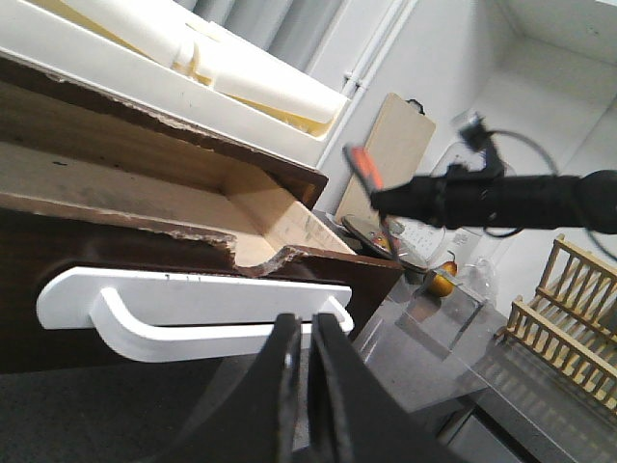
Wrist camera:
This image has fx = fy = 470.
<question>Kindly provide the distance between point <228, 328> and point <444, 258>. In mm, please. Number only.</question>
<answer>1157</answer>
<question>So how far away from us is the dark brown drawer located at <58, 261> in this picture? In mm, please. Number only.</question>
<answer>197</answer>
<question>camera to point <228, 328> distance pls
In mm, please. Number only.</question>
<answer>245</answer>
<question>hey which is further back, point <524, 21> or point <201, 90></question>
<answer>point <524, 21></answer>
